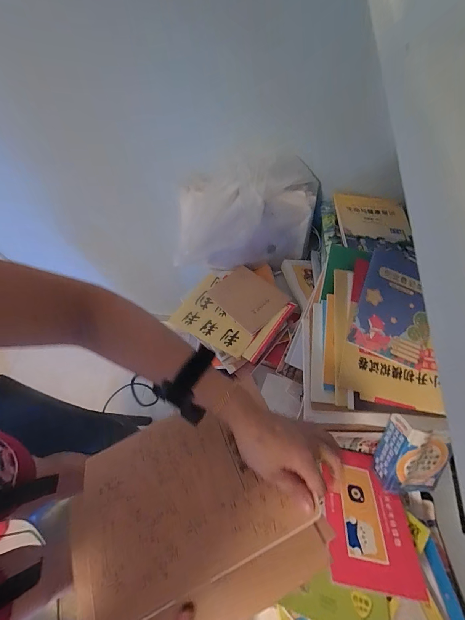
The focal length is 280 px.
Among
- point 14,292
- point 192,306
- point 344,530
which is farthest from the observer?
point 192,306

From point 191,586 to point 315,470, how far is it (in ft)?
0.551

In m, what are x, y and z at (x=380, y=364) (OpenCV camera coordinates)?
(0.266, 0.097, 0.503)

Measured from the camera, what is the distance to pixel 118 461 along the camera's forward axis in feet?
1.199

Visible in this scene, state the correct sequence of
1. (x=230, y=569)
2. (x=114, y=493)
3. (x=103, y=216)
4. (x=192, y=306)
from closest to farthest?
(x=230, y=569) → (x=114, y=493) → (x=103, y=216) → (x=192, y=306)

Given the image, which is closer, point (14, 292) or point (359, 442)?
point (14, 292)

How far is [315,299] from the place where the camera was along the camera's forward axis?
1.830 ft

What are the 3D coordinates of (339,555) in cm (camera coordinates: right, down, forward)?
(16.4, 37.7, 43.1)

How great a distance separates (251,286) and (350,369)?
352mm

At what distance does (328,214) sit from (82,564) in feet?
2.585

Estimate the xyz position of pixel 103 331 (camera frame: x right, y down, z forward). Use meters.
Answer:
(-0.137, 0.023, 0.299)

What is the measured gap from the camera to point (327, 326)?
529 millimetres

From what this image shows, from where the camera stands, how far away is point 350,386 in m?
0.491

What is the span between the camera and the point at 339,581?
0.409 m

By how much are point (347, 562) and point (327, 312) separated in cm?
39.4

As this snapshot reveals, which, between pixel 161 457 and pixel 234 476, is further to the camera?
pixel 161 457

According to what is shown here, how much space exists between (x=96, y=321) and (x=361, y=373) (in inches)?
17.18

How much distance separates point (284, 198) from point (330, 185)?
126 millimetres

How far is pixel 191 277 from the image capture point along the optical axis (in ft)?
2.663

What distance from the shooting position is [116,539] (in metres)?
0.315

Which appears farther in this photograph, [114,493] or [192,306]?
[192,306]

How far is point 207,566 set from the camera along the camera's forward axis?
0.942ft

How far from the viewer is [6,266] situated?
0.762ft
